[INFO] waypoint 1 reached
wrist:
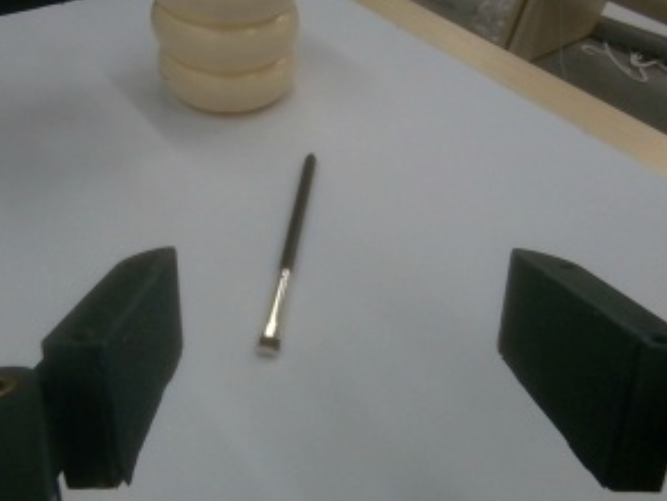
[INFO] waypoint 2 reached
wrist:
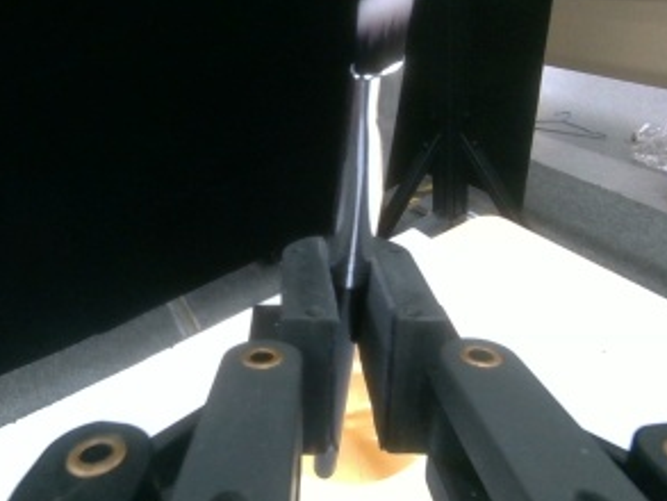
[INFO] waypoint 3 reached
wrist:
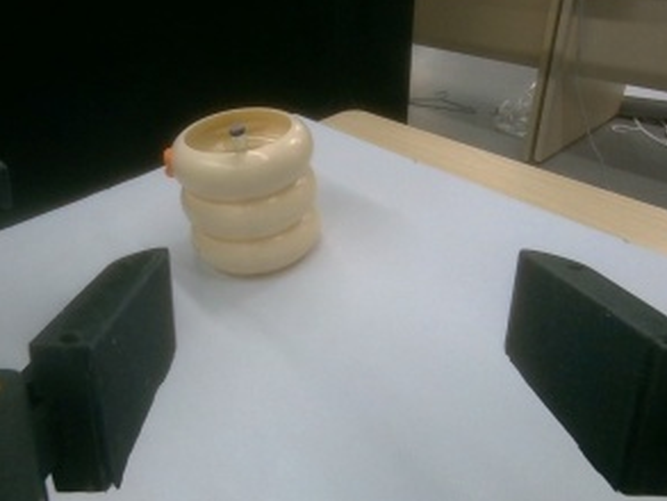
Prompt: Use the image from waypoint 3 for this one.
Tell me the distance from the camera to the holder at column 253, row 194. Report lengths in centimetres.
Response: The holder at column 253, row 194 sits about 33 cm away.

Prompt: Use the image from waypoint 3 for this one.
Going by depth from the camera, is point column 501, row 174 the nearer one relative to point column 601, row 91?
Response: Yep.

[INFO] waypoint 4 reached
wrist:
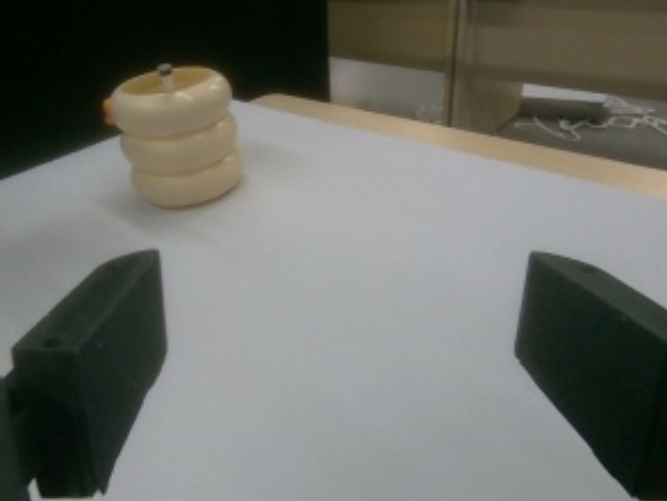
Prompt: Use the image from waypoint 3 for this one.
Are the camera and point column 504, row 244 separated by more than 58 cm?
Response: Nope.

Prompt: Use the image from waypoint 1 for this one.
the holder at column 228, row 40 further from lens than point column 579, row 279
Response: Yep.

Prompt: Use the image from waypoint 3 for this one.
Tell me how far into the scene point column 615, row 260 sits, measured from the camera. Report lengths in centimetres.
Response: Roughly 36 cm from the viewpoint.

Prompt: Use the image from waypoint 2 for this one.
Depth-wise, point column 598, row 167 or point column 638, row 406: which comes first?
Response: Point column 638, row 406.

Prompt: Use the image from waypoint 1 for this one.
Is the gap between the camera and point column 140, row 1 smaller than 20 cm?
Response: Nope.

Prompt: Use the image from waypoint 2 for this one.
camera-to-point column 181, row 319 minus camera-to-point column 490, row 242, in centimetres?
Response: 89 cm farther.

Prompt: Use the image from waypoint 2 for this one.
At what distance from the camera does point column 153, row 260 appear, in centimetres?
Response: Depth: 101 cm.

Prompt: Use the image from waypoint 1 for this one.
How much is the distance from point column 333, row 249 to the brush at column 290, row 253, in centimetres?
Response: Around 3 cm, point to point.

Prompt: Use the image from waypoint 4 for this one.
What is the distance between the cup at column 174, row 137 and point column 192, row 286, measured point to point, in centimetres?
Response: Around 13 cm.

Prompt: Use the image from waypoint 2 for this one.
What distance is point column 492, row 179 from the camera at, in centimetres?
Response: Depth: 143 cm.

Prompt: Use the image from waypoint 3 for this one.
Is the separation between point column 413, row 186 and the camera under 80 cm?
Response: Yep.

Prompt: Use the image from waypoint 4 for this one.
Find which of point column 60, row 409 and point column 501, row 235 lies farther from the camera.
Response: Point column 501, row 235 is deeper.

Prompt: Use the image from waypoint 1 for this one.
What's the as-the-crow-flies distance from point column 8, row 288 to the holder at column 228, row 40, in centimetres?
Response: About 19 cm, straight-line.

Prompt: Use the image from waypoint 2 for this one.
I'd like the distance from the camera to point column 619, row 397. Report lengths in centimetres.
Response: About 32 cm from the camera.

